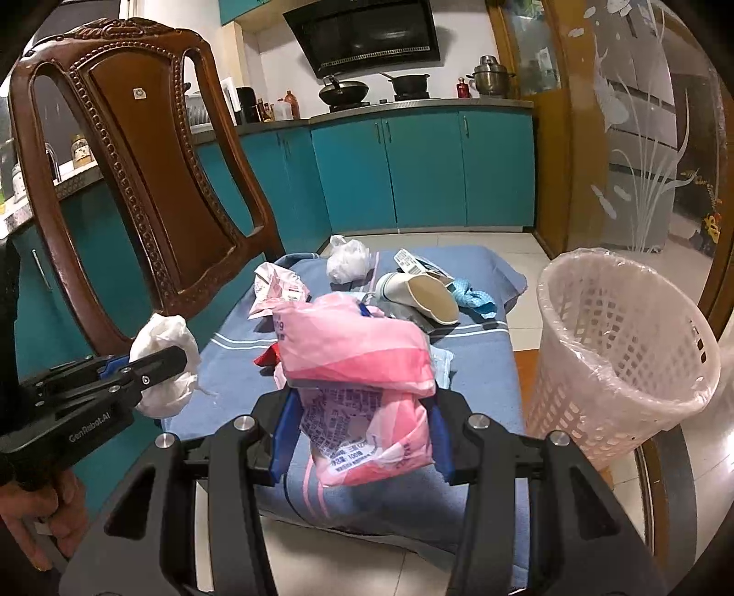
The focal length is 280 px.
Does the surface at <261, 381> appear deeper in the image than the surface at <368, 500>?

Yes.

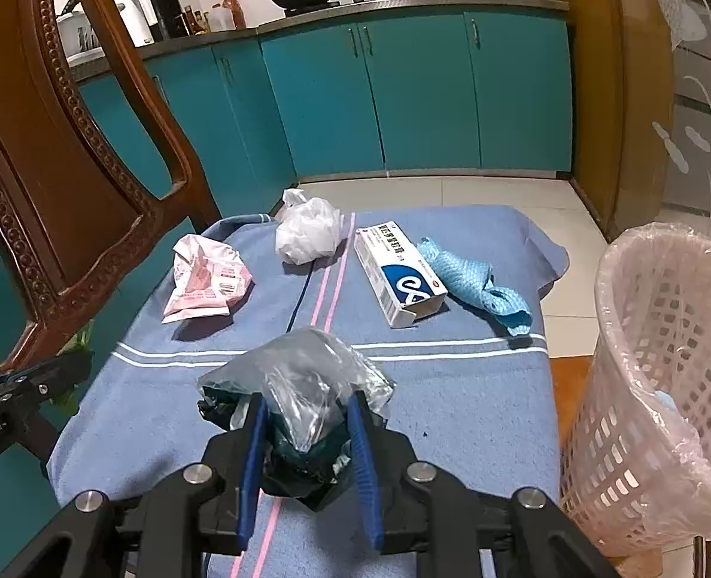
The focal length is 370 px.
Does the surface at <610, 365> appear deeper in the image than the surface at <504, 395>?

No.

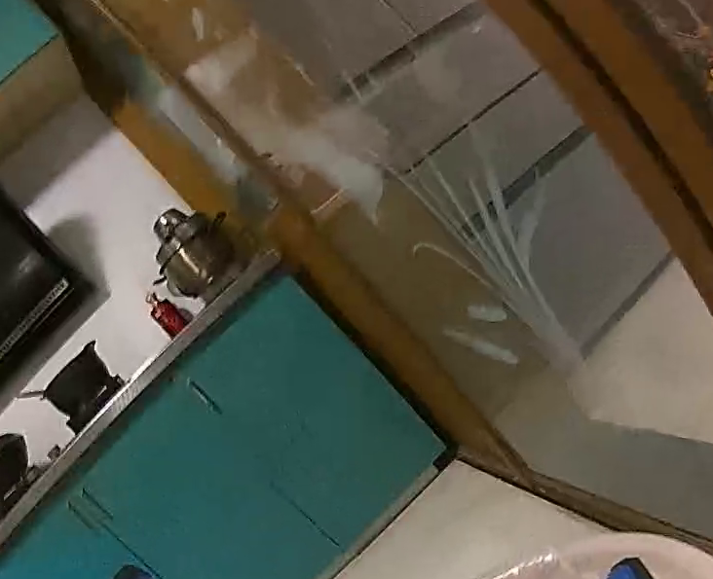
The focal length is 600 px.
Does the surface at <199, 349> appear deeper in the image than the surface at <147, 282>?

No.

